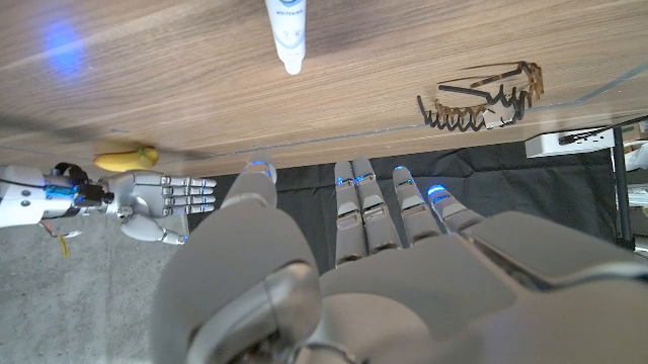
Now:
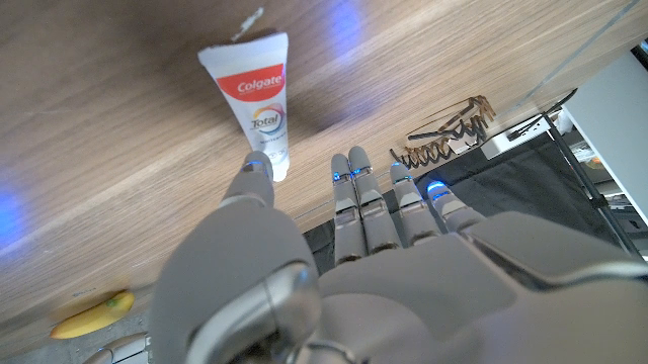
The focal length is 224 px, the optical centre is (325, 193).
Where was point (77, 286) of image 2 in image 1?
[115, 121]
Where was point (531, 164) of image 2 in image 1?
[572, 180]
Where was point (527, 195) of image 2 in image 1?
[551, 209]
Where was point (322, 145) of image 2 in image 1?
[344, 55]
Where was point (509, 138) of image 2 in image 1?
[561, 140]
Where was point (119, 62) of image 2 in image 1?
out of view
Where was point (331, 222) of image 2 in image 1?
hidden
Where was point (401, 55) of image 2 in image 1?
out of view
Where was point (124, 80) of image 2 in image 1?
out of view
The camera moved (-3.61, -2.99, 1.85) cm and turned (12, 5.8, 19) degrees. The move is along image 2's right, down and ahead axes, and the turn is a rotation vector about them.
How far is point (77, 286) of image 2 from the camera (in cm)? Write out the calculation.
Match in image 1: (115, 121)
Lens distortion: small, but non-square pixels can throw off triangulation
Depth by eye ≈ 29.9 cm
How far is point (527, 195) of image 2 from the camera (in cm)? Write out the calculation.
Match in image 1: (551, 209)
Lens distortion: small
With the camera's turn undone = (551, 209) rotated by (-12, -5.8, -19) degrees = (511, 187)
Shift in x = 511 - 527 = -16 px
Pixels from centre = 511 - 325 = 186 px
Depth = (focal length × move right - pixels from centre × move ahead) / shift = (224 × (-3.61) - 186 × 1.85) / (-16) = (-808.64 - 344.1) / (-16) = -1152.74 / (-16) = 72.0 cm
